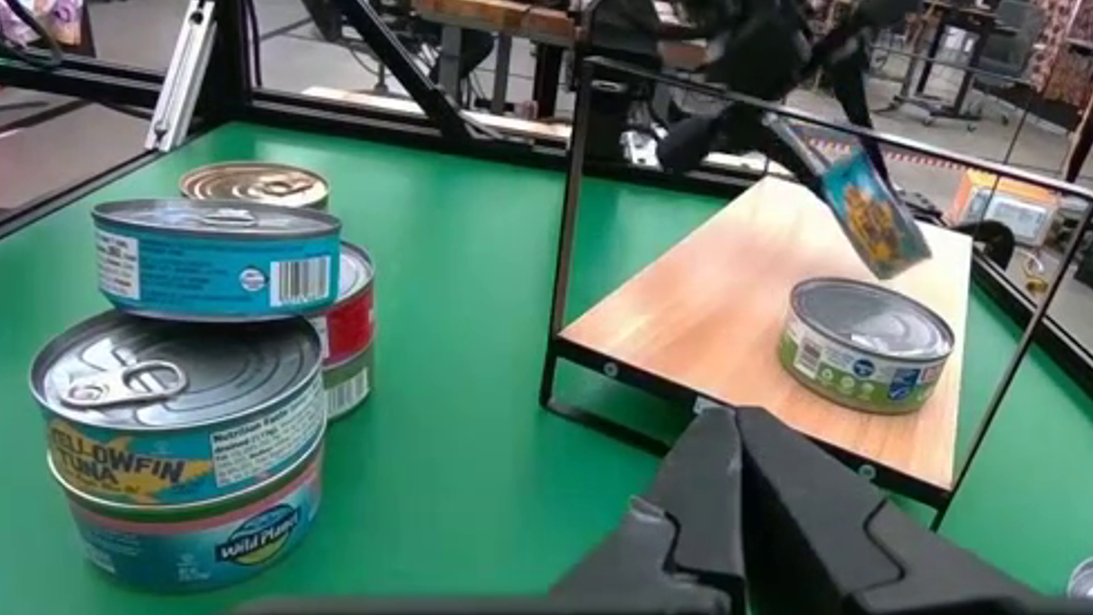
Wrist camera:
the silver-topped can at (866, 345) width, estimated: 7.6 cm
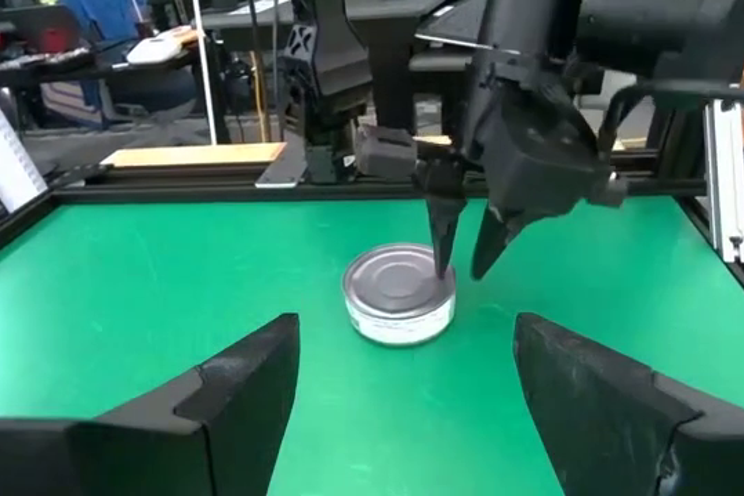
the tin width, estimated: 8.0 cm
